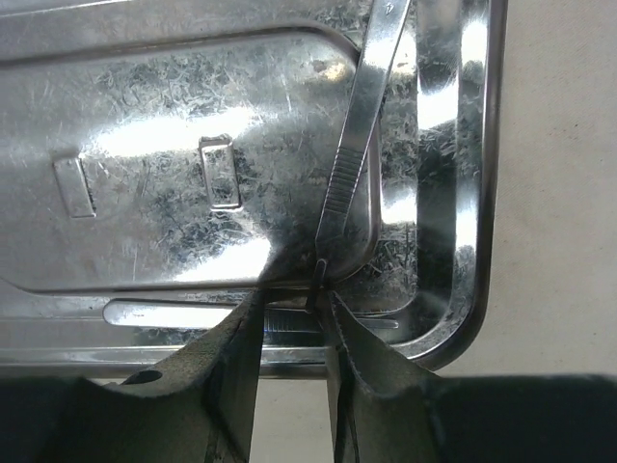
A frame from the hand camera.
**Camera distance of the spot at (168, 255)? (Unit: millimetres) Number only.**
146

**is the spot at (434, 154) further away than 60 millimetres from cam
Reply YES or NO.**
YES

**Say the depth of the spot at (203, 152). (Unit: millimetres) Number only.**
132

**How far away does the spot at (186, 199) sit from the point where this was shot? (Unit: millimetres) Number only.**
138

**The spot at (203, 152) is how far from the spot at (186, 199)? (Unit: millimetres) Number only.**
19

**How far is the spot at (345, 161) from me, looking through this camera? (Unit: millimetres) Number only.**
127

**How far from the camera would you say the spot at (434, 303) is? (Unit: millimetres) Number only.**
139

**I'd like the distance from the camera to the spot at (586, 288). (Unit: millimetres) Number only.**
133

